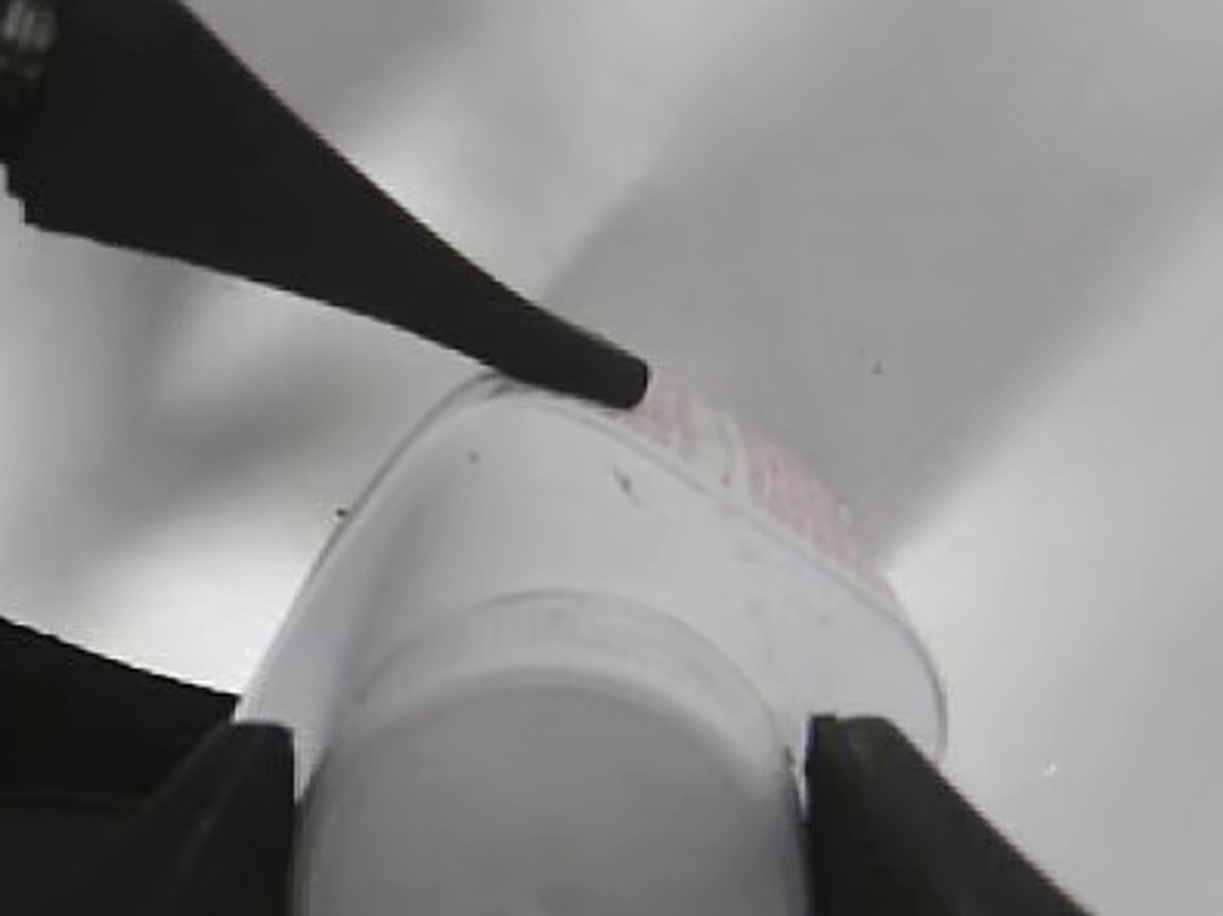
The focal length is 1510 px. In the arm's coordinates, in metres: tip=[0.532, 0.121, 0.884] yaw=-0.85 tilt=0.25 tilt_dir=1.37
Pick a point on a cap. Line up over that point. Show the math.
Cap: pixel (549, 898)
Spot straight below the gripper: (556, 836)
Offset right in the picture ≈ 0.002 m
Offset up in the picture ≈ 0.001 m
Picture right, in the arm's axes = (cos(yaw), sin(yaw)) = (cos(-0.85), sin(-0.85)) = (0.660, -0.751)
Picture up, in the arm's axes = (-sin(yaw), cos(yaw)) = (0.751, 0.660)
Move = offset right × picture right + offset up × picture up = 0.002 × (0.660, -0.751) + 0.001 × (0.751, 0.660) = (0.002, -0.001) m
Target = tip + move = (0.532, 0.121) + (0.002, -0.001) = (0.534, 0.120) m
Length of the move = √(0.002² + (-0.001)²) = 0.002 m
Lined up before the move (within 0.02 m)? 0.002 < 0.02, so yes
